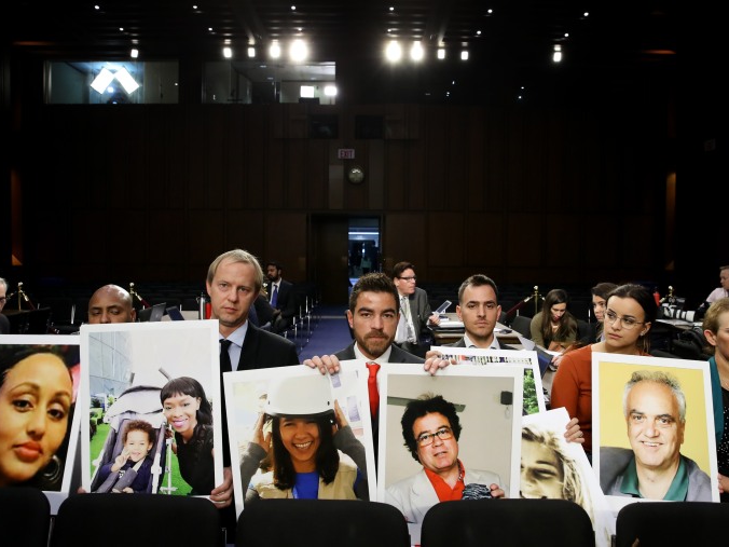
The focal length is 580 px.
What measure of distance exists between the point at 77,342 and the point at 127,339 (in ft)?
0.57

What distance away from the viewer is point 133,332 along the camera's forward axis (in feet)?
6.36

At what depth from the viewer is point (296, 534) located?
170 centimetres

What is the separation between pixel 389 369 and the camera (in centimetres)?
184

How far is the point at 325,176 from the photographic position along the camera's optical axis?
15.7m

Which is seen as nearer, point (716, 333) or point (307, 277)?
point (716, 333)

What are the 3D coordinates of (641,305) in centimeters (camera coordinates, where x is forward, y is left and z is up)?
(237, -114, -13)

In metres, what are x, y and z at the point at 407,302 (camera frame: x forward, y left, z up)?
(6.51, -0.48, -0.33)

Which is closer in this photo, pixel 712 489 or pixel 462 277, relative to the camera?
pixel 712 489

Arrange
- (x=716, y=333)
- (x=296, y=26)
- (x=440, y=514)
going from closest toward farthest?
1. (x=440, y=514)
2. (x=716, y=333)
3. (x=296, y=26)

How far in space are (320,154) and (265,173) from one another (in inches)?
62.0

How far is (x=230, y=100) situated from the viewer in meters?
16.0

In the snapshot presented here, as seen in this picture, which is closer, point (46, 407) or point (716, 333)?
point (46, 407)

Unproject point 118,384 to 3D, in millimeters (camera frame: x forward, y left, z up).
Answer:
(1899, 797, -359)

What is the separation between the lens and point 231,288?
7.97 feet

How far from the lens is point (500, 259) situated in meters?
15.7

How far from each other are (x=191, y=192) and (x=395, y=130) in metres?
5.75

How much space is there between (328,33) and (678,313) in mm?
10417

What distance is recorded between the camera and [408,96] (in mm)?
16038

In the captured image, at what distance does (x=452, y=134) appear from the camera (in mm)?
15650

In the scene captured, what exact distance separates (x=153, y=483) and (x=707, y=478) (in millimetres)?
1769

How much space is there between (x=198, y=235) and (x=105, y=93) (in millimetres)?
4668

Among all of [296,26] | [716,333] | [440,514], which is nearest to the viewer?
[440,514]
